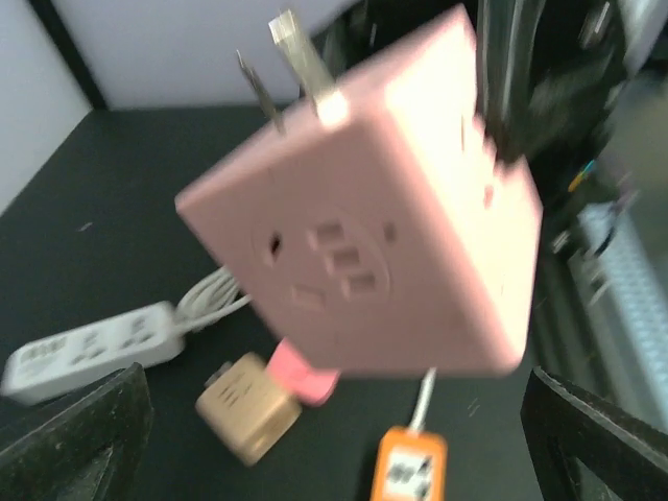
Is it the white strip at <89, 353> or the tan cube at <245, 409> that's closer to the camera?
the tan cube
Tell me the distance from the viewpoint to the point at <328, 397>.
38.2 cm
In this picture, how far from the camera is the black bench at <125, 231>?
55.2 cm
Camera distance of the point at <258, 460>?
34.8 cm
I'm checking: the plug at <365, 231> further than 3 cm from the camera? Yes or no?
yes
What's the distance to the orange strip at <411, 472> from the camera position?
31.0 cm
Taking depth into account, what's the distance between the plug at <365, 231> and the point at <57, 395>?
45.4 cm
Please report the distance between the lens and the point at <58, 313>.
47.2 cm
